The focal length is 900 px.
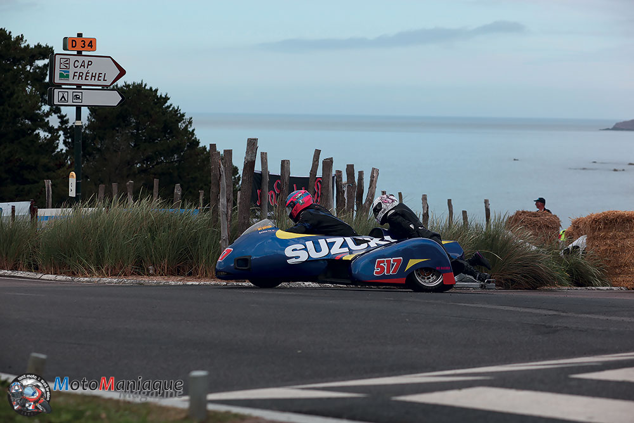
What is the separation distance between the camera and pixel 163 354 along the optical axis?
8.01m

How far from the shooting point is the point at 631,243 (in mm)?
21906

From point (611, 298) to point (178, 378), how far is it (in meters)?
10.5

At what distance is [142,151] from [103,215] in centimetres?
3663

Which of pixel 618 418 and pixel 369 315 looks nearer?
pixel 618 418

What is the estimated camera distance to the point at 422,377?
23.4 feet

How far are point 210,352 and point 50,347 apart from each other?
4.97 feet

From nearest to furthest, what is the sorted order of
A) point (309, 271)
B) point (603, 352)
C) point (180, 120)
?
1. point (603, 352)
2. point (309, 271)
3. point (180, 120)

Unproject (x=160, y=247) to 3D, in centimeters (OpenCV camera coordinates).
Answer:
(-299, 69, 1711)

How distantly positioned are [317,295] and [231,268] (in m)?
1.65

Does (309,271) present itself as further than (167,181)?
No

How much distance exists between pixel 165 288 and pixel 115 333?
5.25 metres

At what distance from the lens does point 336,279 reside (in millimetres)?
14500

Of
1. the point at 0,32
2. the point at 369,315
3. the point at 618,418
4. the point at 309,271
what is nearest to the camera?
the point at 618,418

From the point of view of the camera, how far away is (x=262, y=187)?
19.2 m

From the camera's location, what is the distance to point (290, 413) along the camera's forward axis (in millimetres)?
5793

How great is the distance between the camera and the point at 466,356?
27.0 feet

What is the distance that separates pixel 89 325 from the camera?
9648 millimetres

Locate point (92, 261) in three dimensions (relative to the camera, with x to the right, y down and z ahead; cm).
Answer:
(-423, 94, 1689)

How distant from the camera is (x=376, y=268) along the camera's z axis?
14102 mm

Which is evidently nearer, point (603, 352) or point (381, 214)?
point (603, 352)

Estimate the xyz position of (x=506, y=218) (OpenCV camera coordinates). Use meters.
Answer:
(5.05, 0.19, 23.88)

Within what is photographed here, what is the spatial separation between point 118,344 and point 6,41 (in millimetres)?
42048
